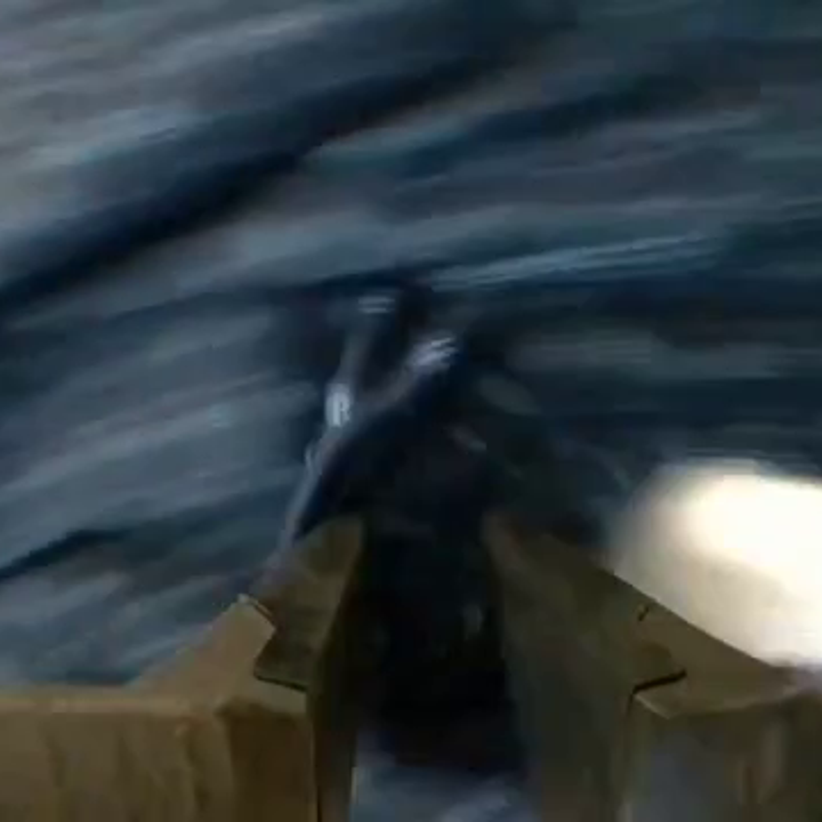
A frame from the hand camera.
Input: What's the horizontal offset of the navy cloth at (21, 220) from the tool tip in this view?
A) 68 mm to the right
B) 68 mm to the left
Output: B) 68 mm to the left
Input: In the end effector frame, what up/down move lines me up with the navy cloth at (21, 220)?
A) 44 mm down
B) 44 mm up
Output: B) 44 mm up
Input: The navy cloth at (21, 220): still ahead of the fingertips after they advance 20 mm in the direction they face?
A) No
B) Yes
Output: B) Yes
